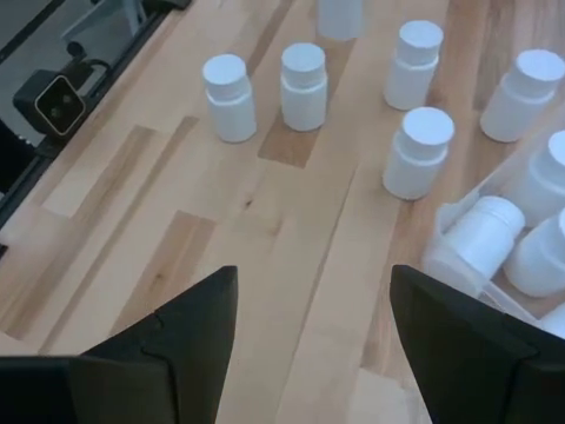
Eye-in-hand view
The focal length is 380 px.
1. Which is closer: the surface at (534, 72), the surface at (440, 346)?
The surface at (440, 346), it seems.
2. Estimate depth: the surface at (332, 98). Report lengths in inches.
It's about 15.1 inches away.
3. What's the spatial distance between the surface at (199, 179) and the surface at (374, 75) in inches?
I get 8.3 inches.
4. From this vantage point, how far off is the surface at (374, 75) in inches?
15.6 inches, roughly.
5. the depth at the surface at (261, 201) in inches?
Approximately 12.9 inches.
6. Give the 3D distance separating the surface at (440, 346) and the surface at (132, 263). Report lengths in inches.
Estimated: 10.8 inches.
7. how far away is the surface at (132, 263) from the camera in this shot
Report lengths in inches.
About 12.0 inches from the camera.
